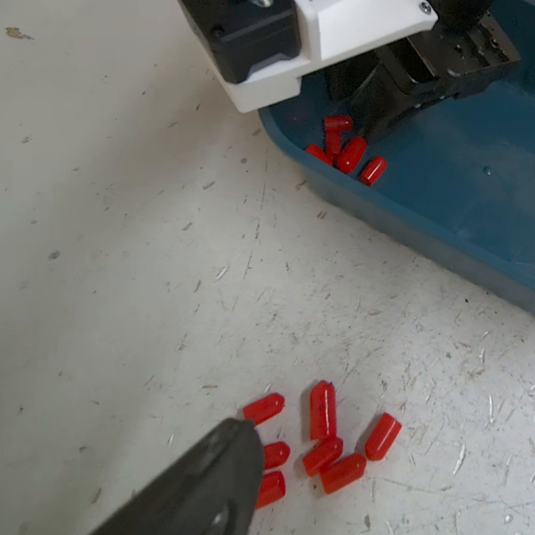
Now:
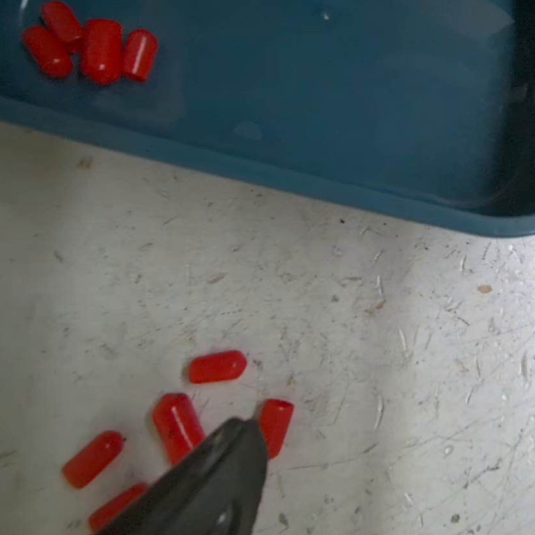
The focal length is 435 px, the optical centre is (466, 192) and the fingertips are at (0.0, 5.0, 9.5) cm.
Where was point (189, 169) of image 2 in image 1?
[381, 232]
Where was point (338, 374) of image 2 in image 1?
[437, 415]
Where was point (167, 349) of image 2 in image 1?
[330, 350]
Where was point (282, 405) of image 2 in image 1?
[393, 422]
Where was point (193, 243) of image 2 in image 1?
[367, 284]
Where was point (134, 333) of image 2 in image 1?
[313, 331]
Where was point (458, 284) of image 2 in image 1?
out of view
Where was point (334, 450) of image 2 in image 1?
[419, 477]
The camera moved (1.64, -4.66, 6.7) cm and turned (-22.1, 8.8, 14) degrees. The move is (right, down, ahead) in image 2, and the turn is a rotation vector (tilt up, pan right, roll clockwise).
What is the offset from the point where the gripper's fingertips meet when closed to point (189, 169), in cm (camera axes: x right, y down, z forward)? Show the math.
In image 1: (381, 232)
Lens distortion: small
With the camera's turn undone = (381, 232) rotated by (22.1, -8.8, -14) degrees = (297, 90)
Shift in x = 297 - 189 = 108 px
Pixels from centre = 297 - 466 = -169 px
Depth = (focal length × move right - pixels from centre × move ahead) / shift = (435 × 1.64 - (-169) × 6.7) / 108 = (713.4 - (-1132.3)) / 108 = 1845.7 / 108 = 17.1 cm
Right of the camera = (x - centre x) × depth / focal length = (189 - 466) × 17.1 / 435 = -10.9 cm
Down from the camera = (y - centre y) × depth / focal length = (169 - 192) × 17.1 / 435 = -0.9 cm
From the fingertips = (right, down, depth) - fingertips = (-10.9, -0.9, 17.1) - (0.0, 5.0, 9.5) = (-10.9, -5.9, 7.6) cm
If I closed now, would that point be between the fingertips? no
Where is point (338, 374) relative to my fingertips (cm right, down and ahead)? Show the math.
In image 1: (437, 415)
Lens distortion: small
With the camera's turn undone = (437, 415) rotated by (22.1, -8.8, -14) degrees = (406, 241)
Shift in y = 241 - 374 = -133 px
Pixels from centre = 241 - 192 = 49 px
Depth = (focal length × move down - pixels from centre × move ahead) / shift = (435 × (-4.66) - 49 × 6.7) / (-133) = (-2027.1 - 328.3) / (-133) = -2355.4 / (-133) = 17.7 cm
Right of the camera ≈ -5.2 cm
Down from the camera ≈ 7.0 cm
From the fingertips = (right, down, depth) - fingertips = (-5.2, 7.0, 17.7) - (0.0, 5.0, 9.5) = (-5.2, 2.0, 8.2) cm
If I closed now, would that point be between the fingertips? no
